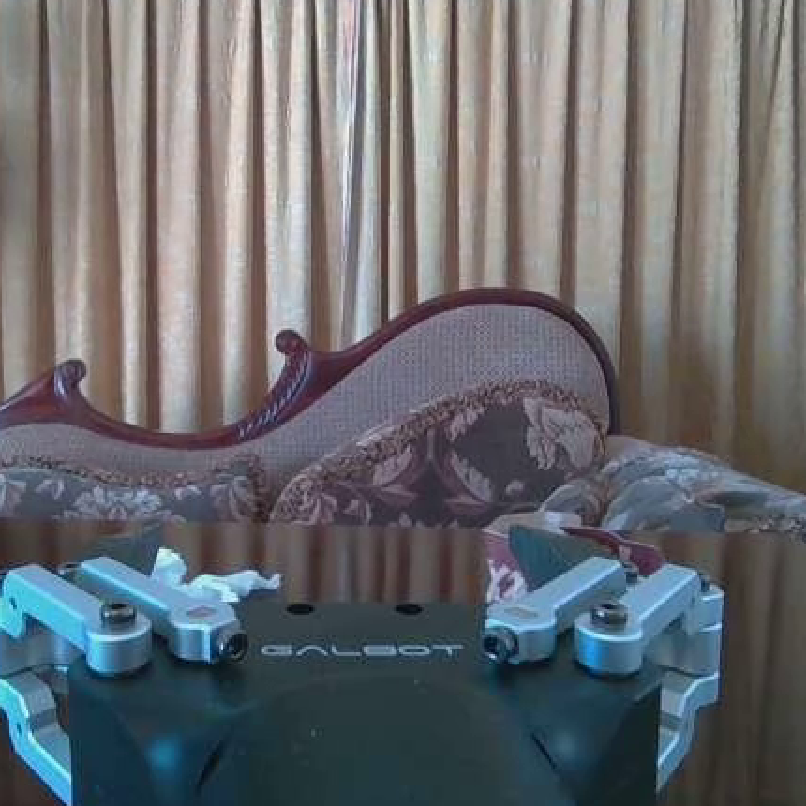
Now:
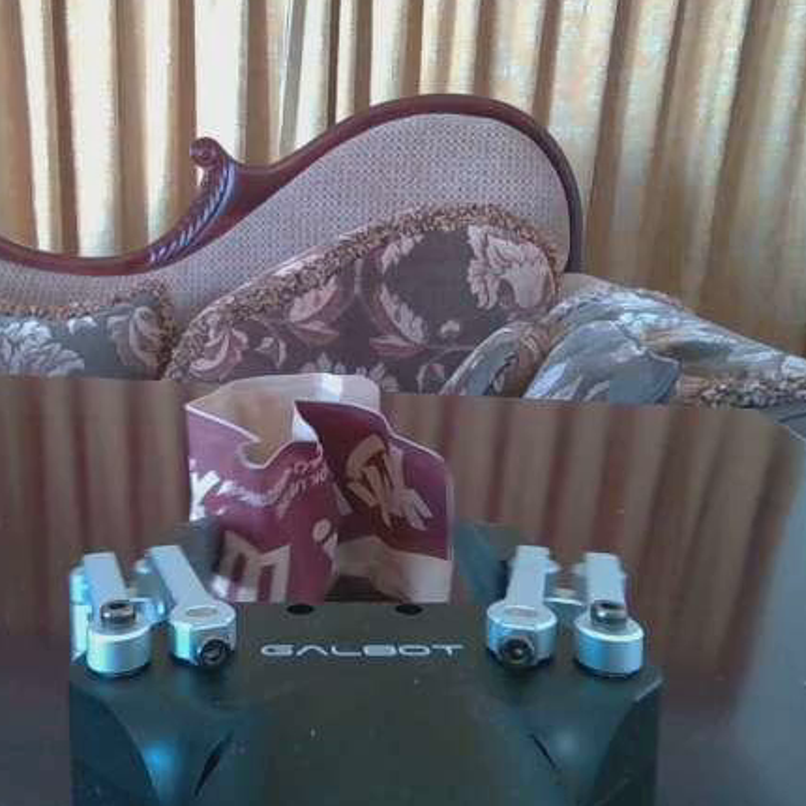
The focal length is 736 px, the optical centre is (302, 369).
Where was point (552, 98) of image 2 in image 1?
[576, 284]
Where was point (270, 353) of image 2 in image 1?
[358, 514]
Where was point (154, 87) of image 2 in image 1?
[231, 286]
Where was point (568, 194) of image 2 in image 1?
[604, 366]
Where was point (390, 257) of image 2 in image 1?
[458, 427]
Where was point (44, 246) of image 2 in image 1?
[136, 424]
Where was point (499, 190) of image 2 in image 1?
[544, 366]
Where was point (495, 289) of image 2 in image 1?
[552, 452]
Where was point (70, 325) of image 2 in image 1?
[177, 493]
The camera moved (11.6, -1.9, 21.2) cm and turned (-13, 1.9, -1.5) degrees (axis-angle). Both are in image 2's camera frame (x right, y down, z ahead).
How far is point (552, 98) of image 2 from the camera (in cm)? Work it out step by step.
Same point in image 1: (576, 284)
Lens distortion: small
With the camera's turn undone = (576, 284) rotated by (13, -1.9, 1.5) degrees = (567, 117)
Disparity in y = 117 - 98 = 19 px
Pixels from centre = 117 - 369 = -252 px
Depth = (focal length * move down - pixels from centre * move ahead) / disparity = (736 * (-1.9) - (-252) * 21.2) / 19 = (-1398.4 - (-5342.4)) / 19 = 3944 / 19 = 207.6 cm
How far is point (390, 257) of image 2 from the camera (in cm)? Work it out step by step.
Same point in image 1: (458, 427)
Lens distortion: small
With the camera's turn undone = (458, 427) rotated by (13, -1.9, 1.5) degrees = (434, 263)
Disparity in x = 434 - 390 = 44 px
Pixels from centre = 434 - 302 = 132 px
Depth = (focal length * move right - pixels from centre * move ahead) / disparity = (736 * 11.6 - 132 * 21.2) / 44 = (8537.6 - 2798.4) / 44 = 5739.2 / 44 = 130.4 cm
